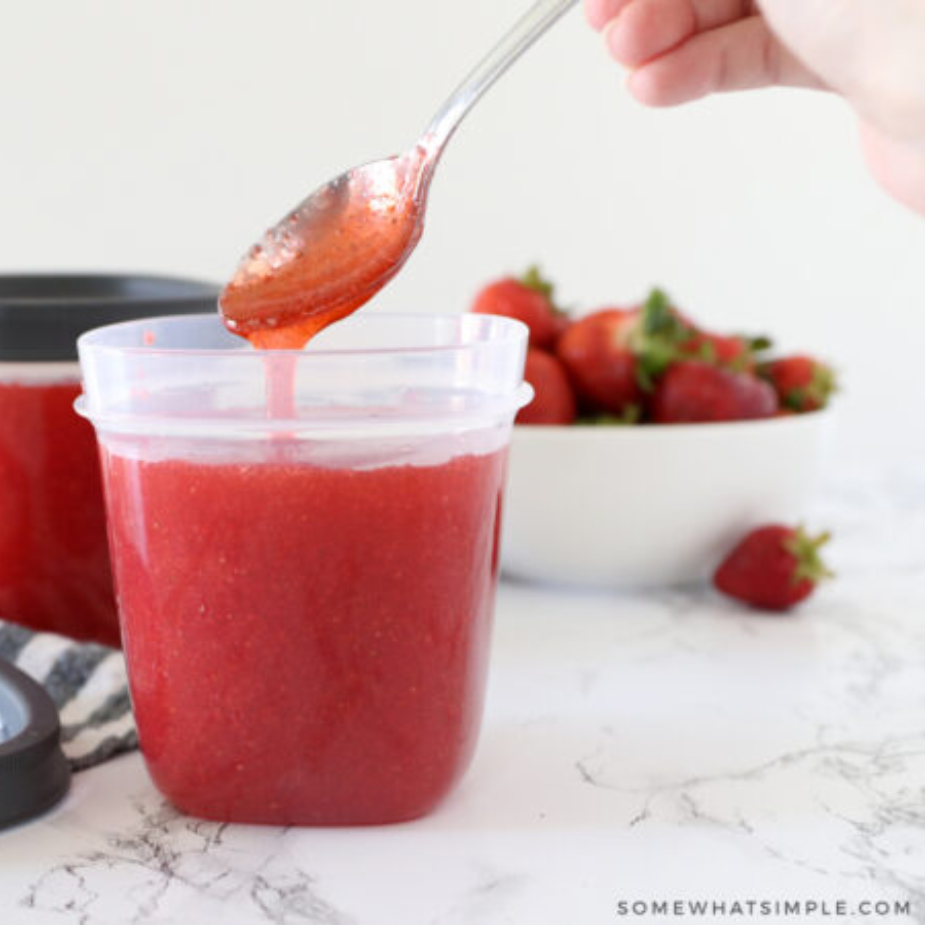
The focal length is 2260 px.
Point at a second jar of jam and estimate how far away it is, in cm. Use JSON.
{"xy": [9, 436], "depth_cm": 58.9}
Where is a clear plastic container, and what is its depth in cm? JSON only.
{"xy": [305, 553], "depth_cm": 47.3}
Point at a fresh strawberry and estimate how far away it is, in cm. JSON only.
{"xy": [621, 352], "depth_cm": 66.8}
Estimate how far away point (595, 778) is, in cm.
51.1
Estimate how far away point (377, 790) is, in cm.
48.5
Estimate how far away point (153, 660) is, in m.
0.49
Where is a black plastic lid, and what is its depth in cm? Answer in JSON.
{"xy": [19, 311], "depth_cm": 57.9}
